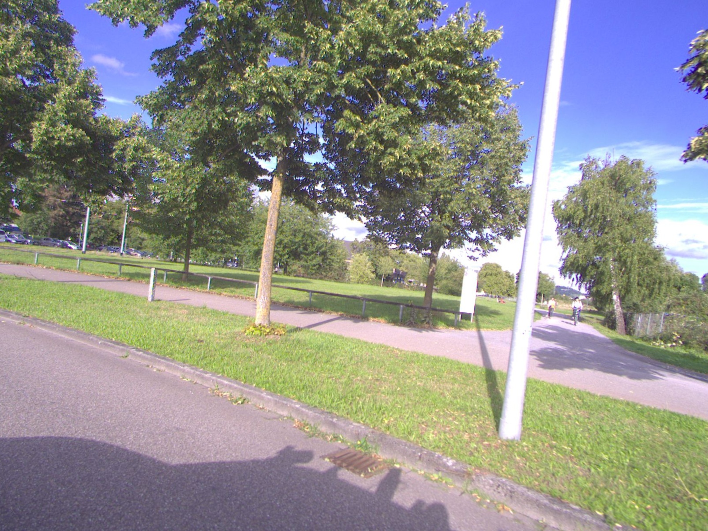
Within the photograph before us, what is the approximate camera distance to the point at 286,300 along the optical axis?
645 inches

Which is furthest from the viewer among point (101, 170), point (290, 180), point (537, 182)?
point (101, 170)

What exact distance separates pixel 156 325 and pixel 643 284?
112 feet

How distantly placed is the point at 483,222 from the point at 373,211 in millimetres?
5655

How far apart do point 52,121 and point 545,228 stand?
42.2 feet

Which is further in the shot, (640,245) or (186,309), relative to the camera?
(640,245)

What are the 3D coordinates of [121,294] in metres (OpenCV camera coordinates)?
(-7.05, 0.84, 13.11)

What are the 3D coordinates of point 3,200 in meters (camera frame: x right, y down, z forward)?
(-18.56, -3.33, 22.94)

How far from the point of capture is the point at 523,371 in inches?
175

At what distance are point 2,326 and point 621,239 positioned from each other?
31.8 m

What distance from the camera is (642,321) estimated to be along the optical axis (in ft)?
99.3

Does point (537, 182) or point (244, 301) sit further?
point (244, 301)

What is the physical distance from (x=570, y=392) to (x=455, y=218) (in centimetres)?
872

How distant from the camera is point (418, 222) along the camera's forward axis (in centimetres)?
1647

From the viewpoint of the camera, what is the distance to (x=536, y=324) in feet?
14.8

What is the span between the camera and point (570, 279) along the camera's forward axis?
34.5m

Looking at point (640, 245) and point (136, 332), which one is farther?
point (640, 245)

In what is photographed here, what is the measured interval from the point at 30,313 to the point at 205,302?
20.1 ft

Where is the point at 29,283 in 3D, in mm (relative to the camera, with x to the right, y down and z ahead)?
(-9571, 516, 12725)

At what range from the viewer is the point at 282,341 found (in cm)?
788

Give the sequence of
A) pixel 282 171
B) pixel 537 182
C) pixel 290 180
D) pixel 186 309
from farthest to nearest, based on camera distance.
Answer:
pixel 186 309 > pixel 290 180 > pixel 282 171 > pixel 537 182

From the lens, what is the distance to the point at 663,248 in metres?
28.6

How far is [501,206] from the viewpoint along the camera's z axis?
14519mm
